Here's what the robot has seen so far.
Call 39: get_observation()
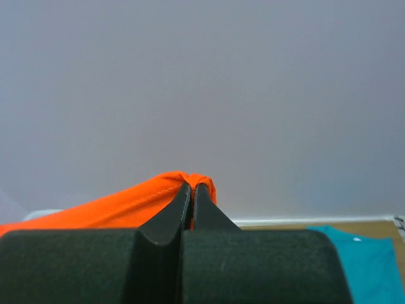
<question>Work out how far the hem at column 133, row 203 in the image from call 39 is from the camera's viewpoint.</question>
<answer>191 mm.</answer>
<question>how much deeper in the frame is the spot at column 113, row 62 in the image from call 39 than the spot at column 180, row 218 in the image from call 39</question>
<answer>374 mm.</answer>
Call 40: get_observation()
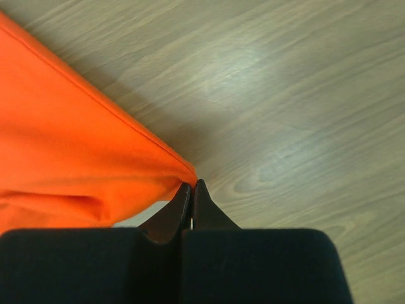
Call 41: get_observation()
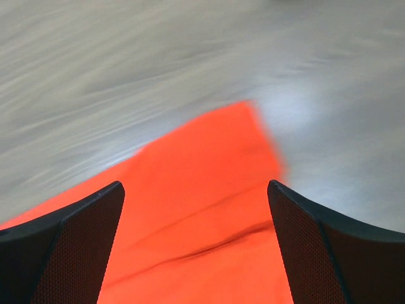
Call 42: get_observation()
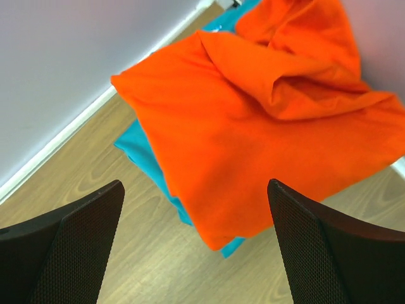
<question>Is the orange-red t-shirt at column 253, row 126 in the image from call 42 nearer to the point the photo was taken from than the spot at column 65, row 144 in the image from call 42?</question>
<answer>Yes.</answer>
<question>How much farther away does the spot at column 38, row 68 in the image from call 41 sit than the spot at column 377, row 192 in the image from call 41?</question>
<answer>70 mm.</answer>
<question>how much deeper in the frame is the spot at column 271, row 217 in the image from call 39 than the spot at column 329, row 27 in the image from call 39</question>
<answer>364 mm.</answer>
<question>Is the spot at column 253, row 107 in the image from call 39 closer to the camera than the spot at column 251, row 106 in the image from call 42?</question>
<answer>No.</answer>
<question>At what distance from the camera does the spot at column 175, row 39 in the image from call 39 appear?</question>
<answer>423 mm.</answer>
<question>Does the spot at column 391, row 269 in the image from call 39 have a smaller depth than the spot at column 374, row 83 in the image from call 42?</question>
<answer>No.</answer>
